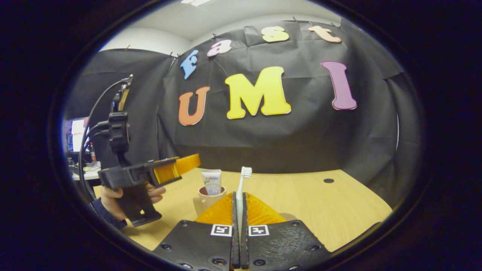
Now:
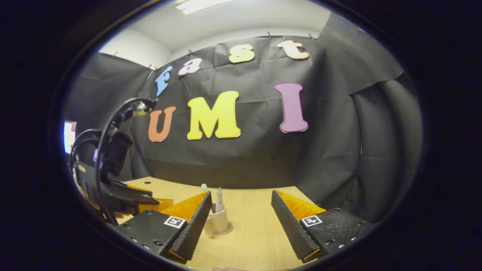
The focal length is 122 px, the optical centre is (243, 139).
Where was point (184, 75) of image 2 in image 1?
[214, 56]
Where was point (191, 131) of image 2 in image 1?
[232, 109]
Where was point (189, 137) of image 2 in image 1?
[229, 116]
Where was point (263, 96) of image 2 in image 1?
[310, 73]
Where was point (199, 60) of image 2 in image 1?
[228, 41]
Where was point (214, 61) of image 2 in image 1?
[246, 41]
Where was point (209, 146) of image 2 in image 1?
[255, 125]
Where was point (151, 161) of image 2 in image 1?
[182, 147]
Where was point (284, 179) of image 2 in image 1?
[331, 161]
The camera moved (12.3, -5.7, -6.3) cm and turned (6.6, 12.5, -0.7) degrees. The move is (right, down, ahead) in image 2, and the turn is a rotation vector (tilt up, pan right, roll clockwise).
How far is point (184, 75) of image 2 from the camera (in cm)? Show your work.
In image 1: (214, 56)
Lens distortion: too large to triangulate
Estimated depth ≈ 81.9 cm
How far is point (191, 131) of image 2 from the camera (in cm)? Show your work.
In image 1: (232, 109)
Lens distortion: too large to triangulate
Estimated depth ≈ 73.1 cm
